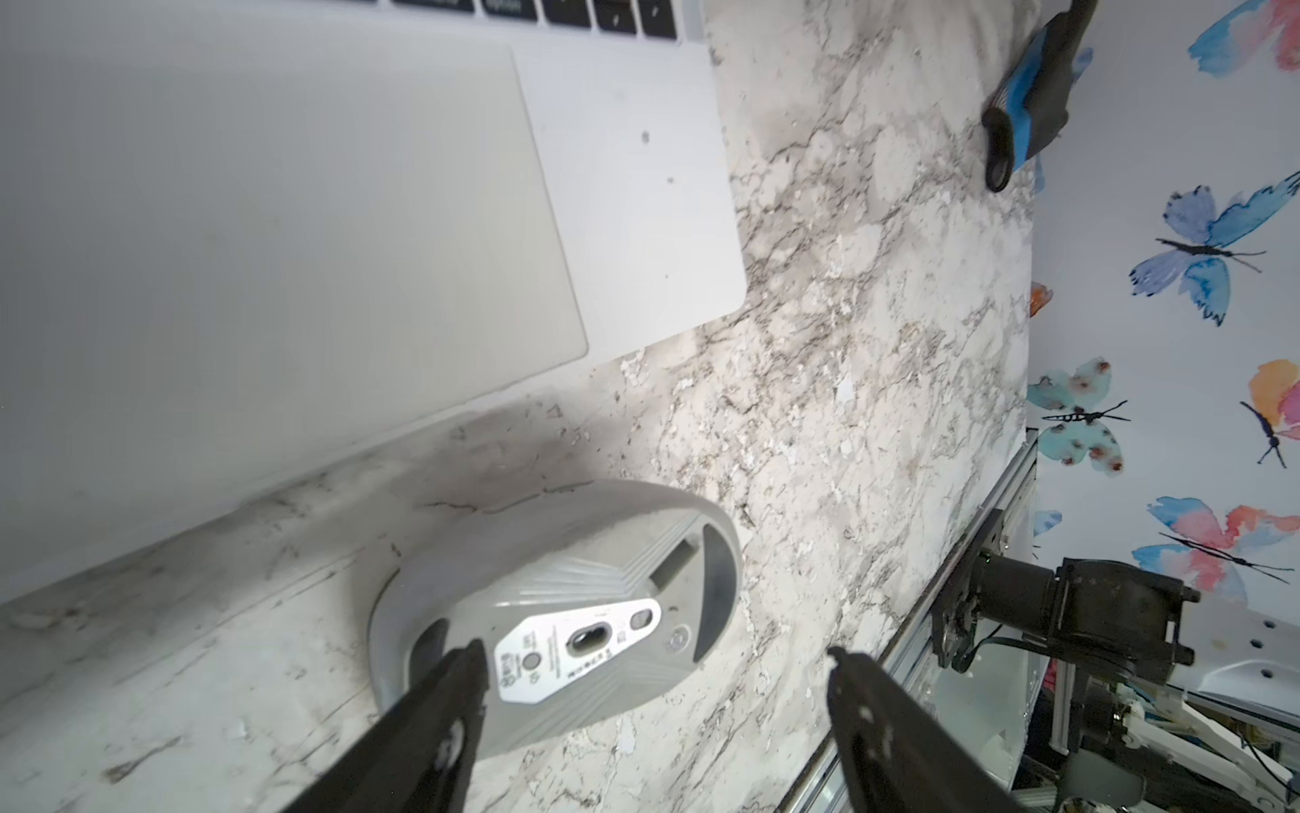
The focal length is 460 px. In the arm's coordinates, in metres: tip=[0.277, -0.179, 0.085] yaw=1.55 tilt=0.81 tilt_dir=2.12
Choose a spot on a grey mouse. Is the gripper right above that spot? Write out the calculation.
Grey mouse: at (561, 619)
Where the gripper would land: (583, 619)
Error right in the image ≈ -0.005 m
Error up in the image ≈ 0.002 m
Image right, in the arm's axes = (cos(yaw), sin(yaw)) = (cos(1.55), sin(1.55)) = (0.021, 1.000)
Image up, in the arm's axes = (-sin(yaw), cos(yaw)) = (-1.000, 0.021)
Move = error right * image right + error up * image up = -0.005 * (0.021, 1.000) + 0.002 * (-1.000, 0.021) = (-0.002, -0.005) m
New position = tip + move = (0.277, -0.179) + (-0.002, -0.005) = (0.275, -0.184) m
Distance to move = sqrt((-0.002)^2 + (-0.005)^2) = 0.005 m
Lined up (within 0.02 m)? 0.005 < 0.02, so yes
